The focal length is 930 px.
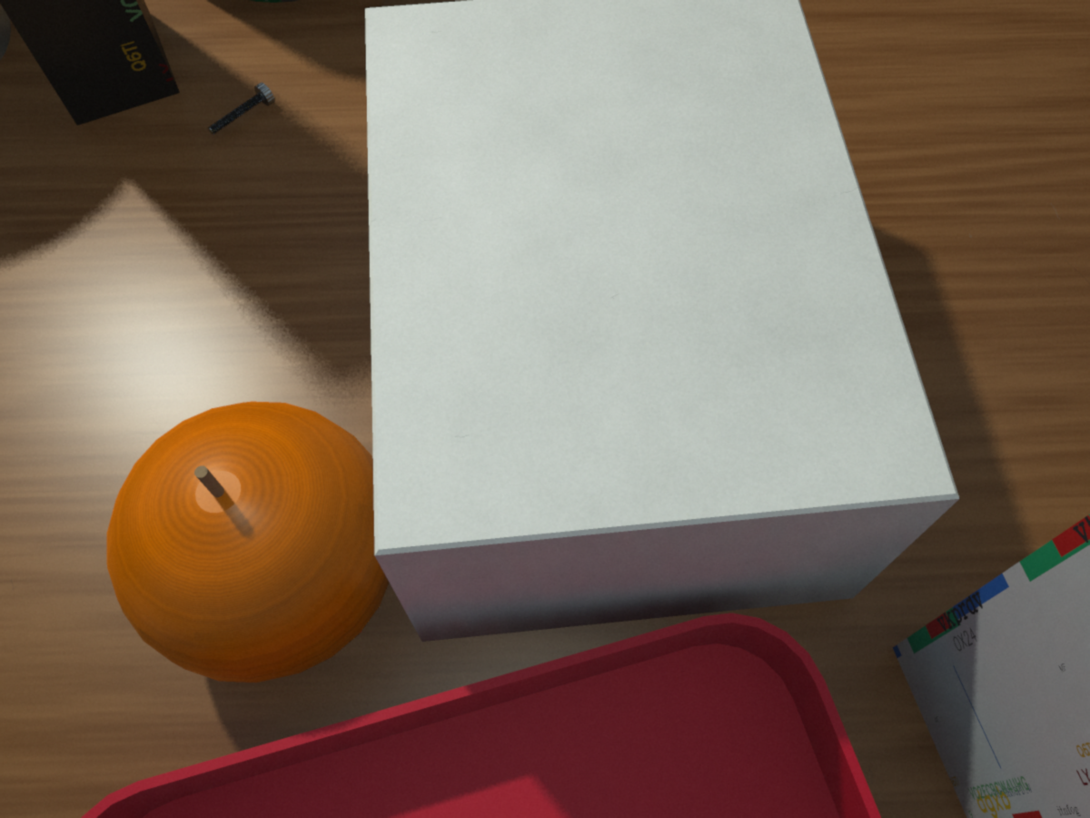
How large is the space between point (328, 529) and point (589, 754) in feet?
0.267

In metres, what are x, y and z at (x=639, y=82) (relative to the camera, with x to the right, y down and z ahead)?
(0.022, -0.077, 0.218)

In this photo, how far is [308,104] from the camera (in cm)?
30.9

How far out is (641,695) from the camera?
8.66 inches

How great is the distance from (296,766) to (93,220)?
0.589 ft

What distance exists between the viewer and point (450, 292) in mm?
192

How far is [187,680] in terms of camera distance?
0.739 feet

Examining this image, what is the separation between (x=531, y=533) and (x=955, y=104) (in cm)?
23.2

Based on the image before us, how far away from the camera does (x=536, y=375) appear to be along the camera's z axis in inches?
7.20

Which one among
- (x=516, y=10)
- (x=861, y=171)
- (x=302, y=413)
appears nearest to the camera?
(x=302, y=413)

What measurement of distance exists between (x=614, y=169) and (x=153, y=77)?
18.1cm

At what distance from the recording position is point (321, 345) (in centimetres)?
26.7

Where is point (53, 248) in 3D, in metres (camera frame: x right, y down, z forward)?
(-0.150, -0.049, 0.284)

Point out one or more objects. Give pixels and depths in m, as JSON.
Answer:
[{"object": "box", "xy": [627, 320], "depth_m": 0.188}]

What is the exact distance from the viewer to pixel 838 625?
0.230 metres

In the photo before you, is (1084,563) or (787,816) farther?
(787,816)

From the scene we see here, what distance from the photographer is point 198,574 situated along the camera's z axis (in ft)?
0.594

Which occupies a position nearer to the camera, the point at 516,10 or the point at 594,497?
the point at 594,497
